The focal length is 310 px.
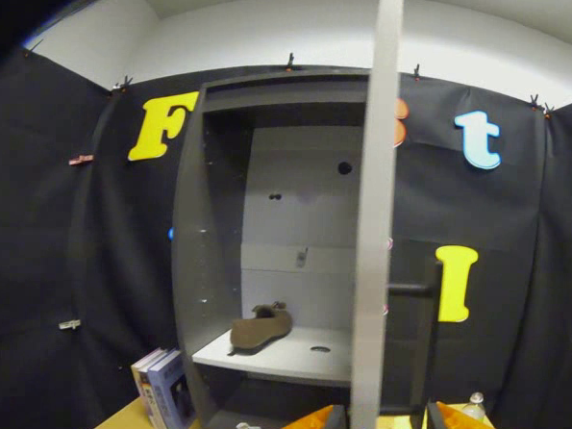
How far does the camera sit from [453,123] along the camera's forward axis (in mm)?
967

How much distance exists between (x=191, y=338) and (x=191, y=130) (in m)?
0.45

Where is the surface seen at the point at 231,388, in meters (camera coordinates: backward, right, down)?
(-0.703, -0.177, 0.493)

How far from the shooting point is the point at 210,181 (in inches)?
26.44

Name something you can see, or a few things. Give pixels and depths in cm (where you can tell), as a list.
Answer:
- small bottle [476, 403]
- black bar handle [425, 342]
- grey shoe cabinet [213, 237]: 69.3 cm
- brown shoe [261, 326]: 61.1 cm

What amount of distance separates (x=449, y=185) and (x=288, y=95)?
646 mm

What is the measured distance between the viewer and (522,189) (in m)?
0.89

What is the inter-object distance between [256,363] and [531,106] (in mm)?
1356

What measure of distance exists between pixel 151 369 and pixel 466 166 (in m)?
1.14

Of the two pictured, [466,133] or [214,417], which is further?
[466,133]

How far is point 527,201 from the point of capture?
0.88 metres

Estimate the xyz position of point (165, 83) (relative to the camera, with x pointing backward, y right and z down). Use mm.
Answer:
(-1199, -570, -669)

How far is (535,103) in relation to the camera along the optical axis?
91.3cm

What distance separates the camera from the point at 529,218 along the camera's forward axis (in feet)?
2.84

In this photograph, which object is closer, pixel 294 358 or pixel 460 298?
pixel 294 358

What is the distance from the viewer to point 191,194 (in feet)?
1.99

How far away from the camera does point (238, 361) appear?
535 millimetres
